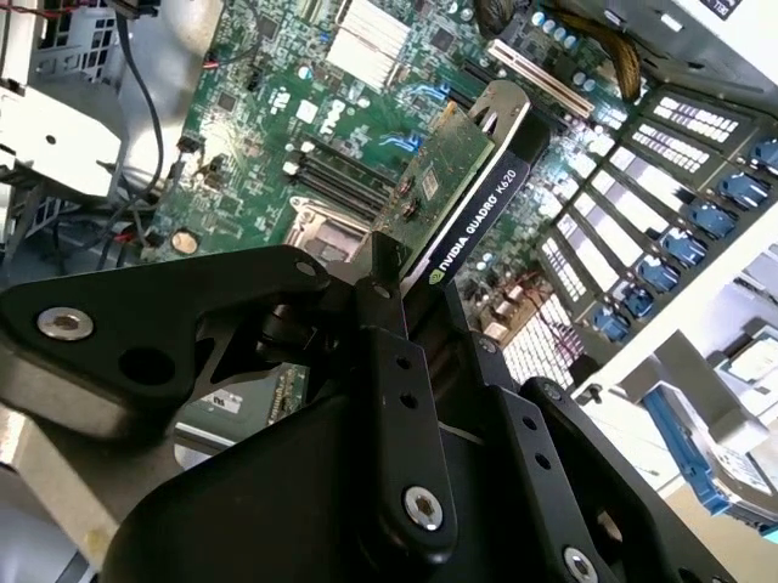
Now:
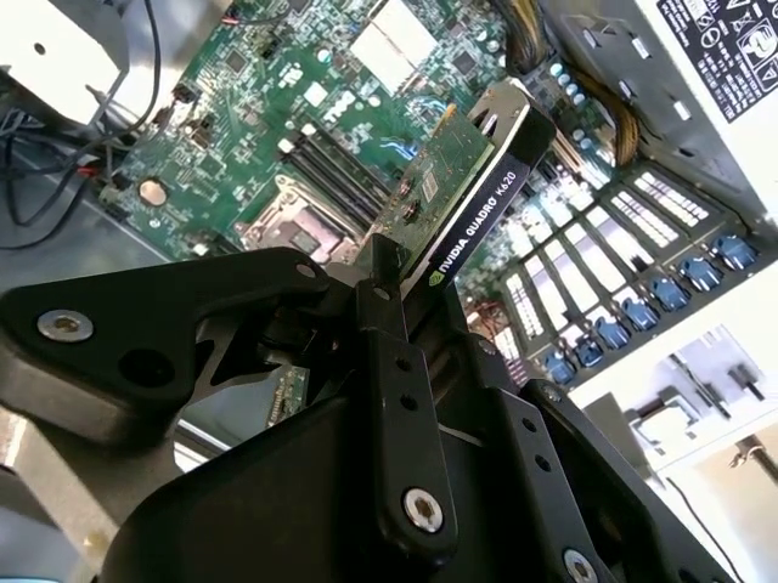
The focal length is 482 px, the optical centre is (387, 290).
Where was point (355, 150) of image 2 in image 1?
[358, 154]
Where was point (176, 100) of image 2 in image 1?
[182, 152]
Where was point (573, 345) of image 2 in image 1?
[620, 298]
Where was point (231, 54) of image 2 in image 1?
[220, 95]
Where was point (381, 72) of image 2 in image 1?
[362, 73]
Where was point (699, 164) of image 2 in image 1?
[712, 73]
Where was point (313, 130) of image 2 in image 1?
[311, 146]
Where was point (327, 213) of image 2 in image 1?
[347, 222]
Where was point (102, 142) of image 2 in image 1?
[127, 208]
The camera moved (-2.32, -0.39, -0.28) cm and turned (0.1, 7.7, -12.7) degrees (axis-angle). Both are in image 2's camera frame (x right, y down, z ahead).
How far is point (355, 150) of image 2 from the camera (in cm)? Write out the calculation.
Same point in image 1: (358, 154)
Lens distortion: small
Without the rotation = (358, 154) rotated by (-0.1, -7.7, 12.7) degrees = (324, 143)
Disparity in x = 324 - 355 = -31 px
Pixels from centre = 324 - 387 = -63 px
Depth = (focal length × move right - pixels from centre × move ahead) / disparity = (482 × (-2.32) - (-63) × (-0.28)) / (-31) = (-1118.24 - 17.64) / (-31) = -1135.88 / (-31) = 36.6 cm
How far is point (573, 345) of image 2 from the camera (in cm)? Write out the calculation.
Same point in image 1: (620, 298)
Lens distortion: small
Without the rotation = (620, 298) rotated by (-0.1, -7.7, 12.7) degrees = (538, 340)
Disparity in x = 538 - 573 = -35 px
Pixels from centre = 538 - 387 = 151 px
Depth = (focal length × move right - pixels from centre × move ahead) / disparity = (482 × (-2.32) - 151 × (-0.28)) / (-35) = (-1118.24 - (-42.28)) / (-35) = -1075.96 / (-35) = 30.7 cm
